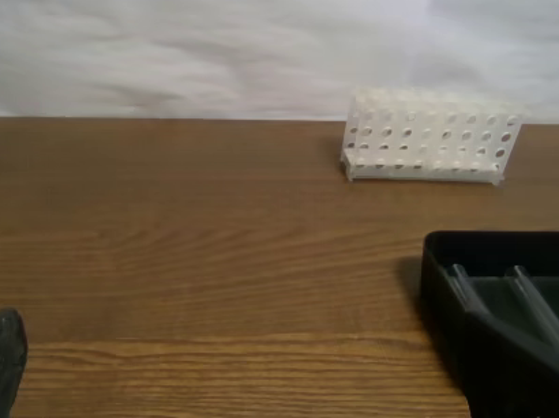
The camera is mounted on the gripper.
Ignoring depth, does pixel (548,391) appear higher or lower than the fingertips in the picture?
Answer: lower
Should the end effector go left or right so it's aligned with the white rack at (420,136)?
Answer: right
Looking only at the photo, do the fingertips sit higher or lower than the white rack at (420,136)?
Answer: lower
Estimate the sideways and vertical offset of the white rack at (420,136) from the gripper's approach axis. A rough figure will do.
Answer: right by 185mm and down by 99mm
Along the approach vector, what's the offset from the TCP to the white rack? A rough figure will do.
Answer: 376mm
